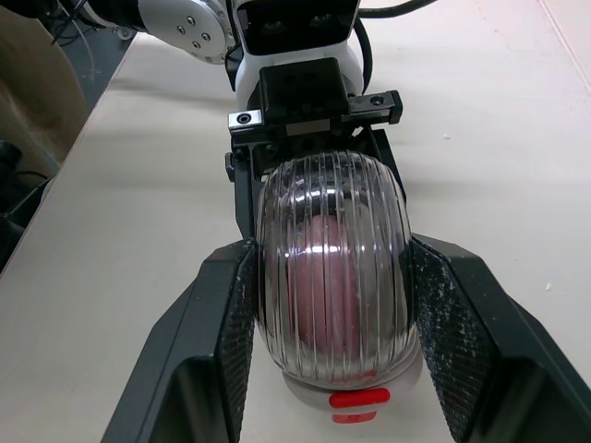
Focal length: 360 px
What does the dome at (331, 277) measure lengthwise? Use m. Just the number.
0.071

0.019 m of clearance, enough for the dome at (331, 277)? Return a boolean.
false

